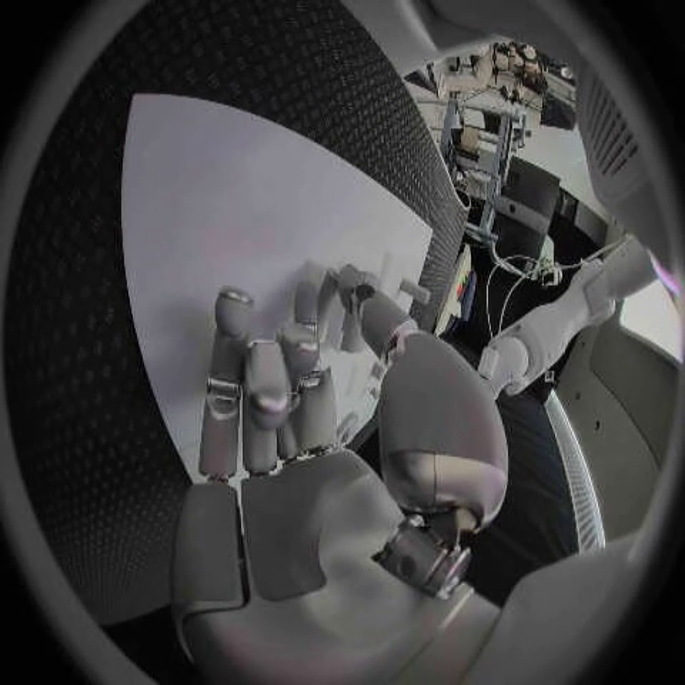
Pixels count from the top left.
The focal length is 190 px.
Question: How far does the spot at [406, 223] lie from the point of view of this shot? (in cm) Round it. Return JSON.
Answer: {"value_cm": 21}

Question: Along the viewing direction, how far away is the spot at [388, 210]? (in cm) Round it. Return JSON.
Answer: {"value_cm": 18}

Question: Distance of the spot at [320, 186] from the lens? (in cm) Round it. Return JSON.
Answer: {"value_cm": 11}

